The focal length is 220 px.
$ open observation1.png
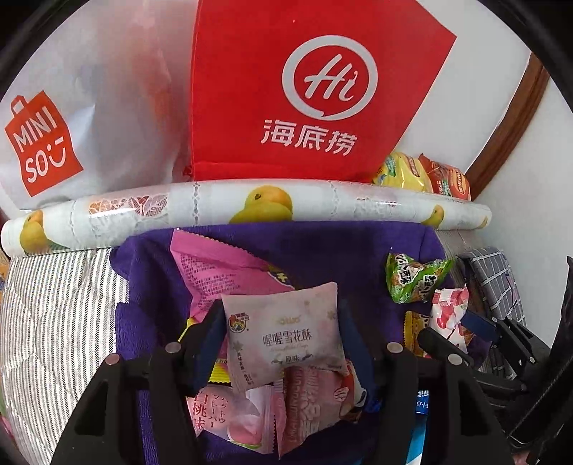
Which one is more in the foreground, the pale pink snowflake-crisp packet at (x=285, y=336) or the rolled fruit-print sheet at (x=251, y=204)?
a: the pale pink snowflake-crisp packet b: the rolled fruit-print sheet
a
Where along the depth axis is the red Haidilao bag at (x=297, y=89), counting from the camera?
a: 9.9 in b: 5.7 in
b
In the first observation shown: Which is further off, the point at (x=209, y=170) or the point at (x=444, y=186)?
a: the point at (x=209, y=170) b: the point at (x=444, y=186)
b
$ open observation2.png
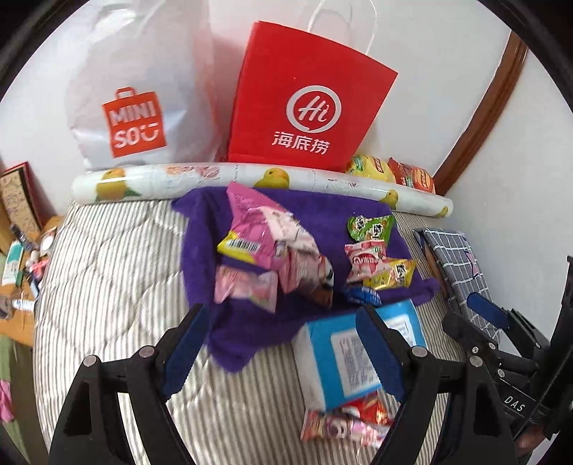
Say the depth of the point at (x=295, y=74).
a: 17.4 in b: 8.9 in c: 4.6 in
b
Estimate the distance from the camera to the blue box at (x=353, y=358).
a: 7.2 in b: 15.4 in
a
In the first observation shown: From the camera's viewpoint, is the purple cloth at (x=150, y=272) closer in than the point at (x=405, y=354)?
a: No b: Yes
a
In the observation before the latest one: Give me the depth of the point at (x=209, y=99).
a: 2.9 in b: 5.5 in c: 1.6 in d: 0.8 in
b
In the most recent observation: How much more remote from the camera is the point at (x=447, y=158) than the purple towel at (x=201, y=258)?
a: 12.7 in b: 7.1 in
a
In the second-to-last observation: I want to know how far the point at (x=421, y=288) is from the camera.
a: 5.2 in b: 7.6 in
b
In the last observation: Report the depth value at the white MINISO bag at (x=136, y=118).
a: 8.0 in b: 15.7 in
a
